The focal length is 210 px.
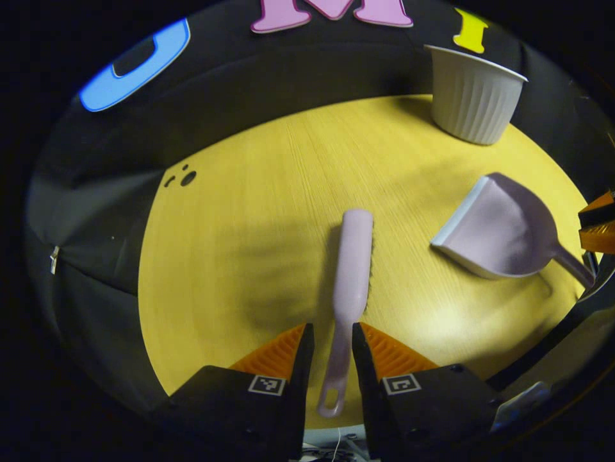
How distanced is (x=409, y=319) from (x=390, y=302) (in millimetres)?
35

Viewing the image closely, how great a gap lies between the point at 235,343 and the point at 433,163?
460mm

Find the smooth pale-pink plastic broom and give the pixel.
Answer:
(350, 273)

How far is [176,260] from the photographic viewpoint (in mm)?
334

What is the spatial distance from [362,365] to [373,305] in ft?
0.50

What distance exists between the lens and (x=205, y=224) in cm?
36.0

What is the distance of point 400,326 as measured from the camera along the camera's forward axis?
0.20m

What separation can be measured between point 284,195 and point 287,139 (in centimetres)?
16.0

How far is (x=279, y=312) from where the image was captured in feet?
0.83

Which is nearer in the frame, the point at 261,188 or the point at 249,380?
the point at 249,380

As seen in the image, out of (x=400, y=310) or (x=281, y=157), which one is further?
(x=281, y=157)

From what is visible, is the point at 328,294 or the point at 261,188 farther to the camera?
the point at 261,188

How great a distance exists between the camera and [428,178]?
282 mm

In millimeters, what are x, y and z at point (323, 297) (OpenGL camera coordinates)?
(19, -96, -247)

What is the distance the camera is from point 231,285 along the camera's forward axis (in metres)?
0.29

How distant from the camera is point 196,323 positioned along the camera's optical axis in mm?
271

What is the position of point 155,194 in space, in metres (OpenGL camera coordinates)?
(-0.422, 0.116, -0.442)

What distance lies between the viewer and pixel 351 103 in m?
0.41
